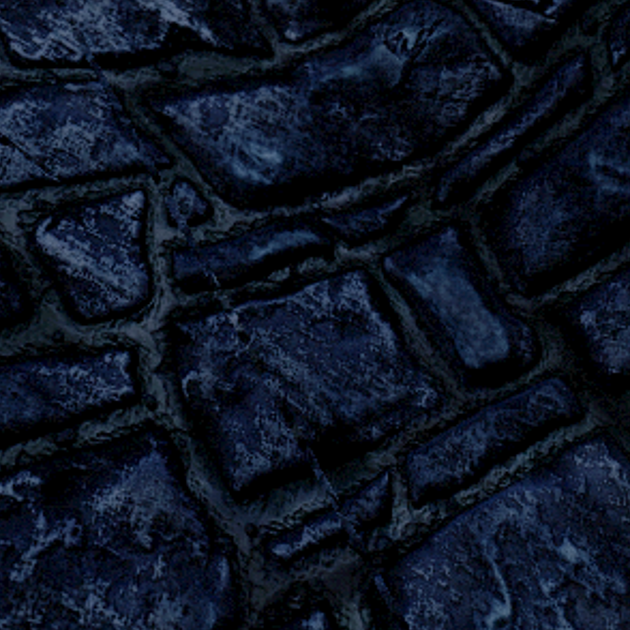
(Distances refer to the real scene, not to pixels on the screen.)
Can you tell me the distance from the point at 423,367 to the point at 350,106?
1.09m

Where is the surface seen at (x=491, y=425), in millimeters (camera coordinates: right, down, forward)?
(545, 355, 2333)

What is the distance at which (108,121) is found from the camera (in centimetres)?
210

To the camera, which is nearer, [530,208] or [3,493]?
[3,493]

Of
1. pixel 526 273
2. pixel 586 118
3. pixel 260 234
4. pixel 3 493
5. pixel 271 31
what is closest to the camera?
pixel 3 493

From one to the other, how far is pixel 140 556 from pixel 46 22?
1733mm

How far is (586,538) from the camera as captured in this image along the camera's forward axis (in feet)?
7.56

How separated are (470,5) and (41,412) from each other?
2070mm

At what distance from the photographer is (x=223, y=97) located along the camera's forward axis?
245 centimetres

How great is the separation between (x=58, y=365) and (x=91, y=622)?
0.60 metres

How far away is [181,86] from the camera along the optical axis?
2.36 metres

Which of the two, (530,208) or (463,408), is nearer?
(463,408)

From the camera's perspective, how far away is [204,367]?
1.86 metres

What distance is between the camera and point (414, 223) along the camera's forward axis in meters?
2.59

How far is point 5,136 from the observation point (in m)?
1.87

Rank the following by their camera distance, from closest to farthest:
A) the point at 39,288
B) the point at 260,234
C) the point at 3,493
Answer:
the point at 3,493 → the point at 39,288 → the point at 260,234

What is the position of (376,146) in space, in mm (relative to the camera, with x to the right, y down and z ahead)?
(210, -638, 2678)

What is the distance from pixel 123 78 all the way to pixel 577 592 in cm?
214

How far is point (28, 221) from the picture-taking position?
1779 mm

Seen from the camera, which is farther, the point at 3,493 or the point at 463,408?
the point at 463,408

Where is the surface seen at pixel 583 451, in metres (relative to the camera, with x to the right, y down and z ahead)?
(0.85, 0.45, 2.42)

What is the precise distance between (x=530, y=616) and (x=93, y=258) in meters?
1.58

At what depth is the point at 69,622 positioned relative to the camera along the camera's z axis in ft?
4.52
